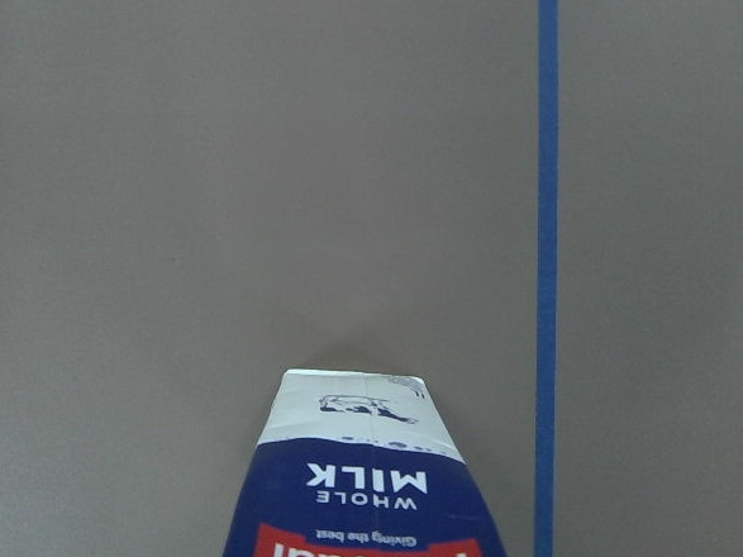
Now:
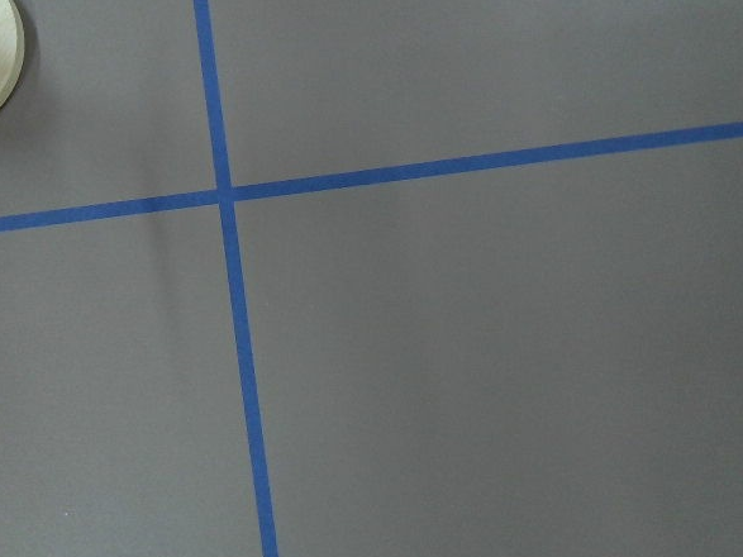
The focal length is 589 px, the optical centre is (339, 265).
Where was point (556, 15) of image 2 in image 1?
out of view
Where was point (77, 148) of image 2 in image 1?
out of view
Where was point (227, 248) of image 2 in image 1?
out of view
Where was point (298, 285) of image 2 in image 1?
out of view
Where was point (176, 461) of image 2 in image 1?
out of view
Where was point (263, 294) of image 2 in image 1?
out of view
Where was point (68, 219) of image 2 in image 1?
out of view
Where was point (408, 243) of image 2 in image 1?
[0, 45]
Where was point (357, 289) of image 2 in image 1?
out of view
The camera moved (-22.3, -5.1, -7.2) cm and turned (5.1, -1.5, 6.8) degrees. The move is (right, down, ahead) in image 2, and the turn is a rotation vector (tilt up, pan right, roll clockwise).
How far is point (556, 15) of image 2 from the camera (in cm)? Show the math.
Match in image 1: out of view, so can't triangulate
Depth ≈ 38.9 cm
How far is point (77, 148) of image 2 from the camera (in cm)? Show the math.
Match in image 1: out of view, so can't triangulate
Depth ≈ 39.5 cm
